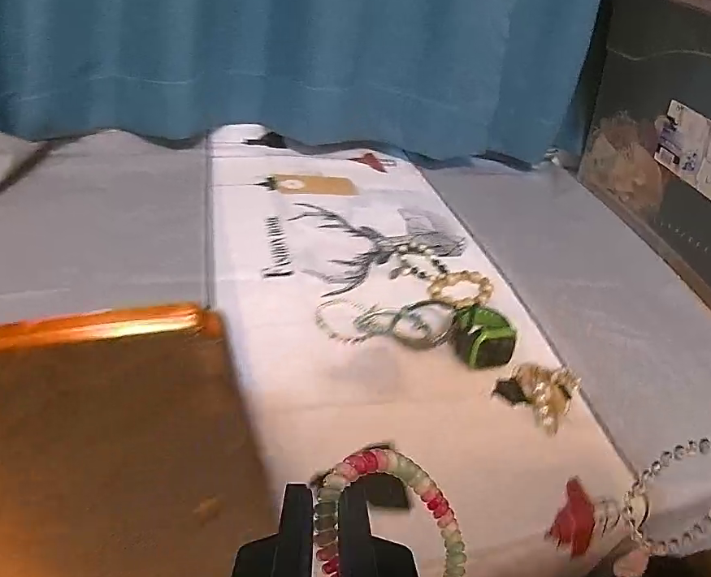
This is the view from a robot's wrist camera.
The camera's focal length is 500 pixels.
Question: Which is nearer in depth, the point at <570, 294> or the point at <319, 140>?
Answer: The point at <570, 294>

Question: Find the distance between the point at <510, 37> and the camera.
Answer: 692 mm

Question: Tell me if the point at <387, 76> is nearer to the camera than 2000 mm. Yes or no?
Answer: Yes

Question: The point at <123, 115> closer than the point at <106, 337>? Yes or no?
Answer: No

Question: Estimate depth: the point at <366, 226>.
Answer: 585 mm

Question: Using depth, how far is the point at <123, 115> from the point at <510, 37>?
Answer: 600 mm

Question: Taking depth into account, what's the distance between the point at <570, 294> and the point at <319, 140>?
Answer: 411 mm

